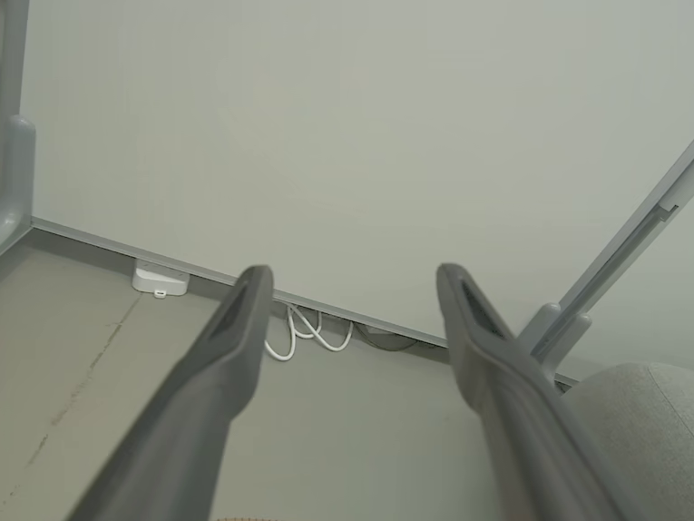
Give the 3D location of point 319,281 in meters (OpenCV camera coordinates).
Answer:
(-0.049, 0.039, 0.830)

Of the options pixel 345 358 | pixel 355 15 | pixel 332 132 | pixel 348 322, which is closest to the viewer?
pixel 355 15

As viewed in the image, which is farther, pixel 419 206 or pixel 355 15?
pixel 419 206

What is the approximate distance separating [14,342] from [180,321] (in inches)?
9.37

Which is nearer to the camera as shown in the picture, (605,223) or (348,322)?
(605,223)

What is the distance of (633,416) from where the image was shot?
1.822ft

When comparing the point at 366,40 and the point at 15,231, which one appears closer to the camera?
the point at 366,40

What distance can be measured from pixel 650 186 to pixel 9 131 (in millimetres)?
1020

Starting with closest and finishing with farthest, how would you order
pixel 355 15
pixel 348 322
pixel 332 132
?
pixel 355 15 → pixel 332 132 → pixel 348 322

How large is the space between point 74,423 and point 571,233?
82.2 centimetres

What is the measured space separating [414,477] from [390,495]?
0.06m

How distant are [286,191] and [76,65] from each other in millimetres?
338

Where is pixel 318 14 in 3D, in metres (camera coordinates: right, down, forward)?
(-0.037, -0.329, 0.580)

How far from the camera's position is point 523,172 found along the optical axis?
708 mm

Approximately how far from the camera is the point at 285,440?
0.69 metres

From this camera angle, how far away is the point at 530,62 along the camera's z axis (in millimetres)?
613

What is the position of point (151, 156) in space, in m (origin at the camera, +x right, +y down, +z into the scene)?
(-0.301, -0.161, 0.690)

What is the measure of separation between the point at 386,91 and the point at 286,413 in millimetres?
527

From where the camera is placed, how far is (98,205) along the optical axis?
737mm

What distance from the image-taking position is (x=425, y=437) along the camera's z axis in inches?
31.64

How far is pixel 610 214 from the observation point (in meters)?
0.76

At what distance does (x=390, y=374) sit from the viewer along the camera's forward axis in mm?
893

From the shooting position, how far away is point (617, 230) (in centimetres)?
77.3
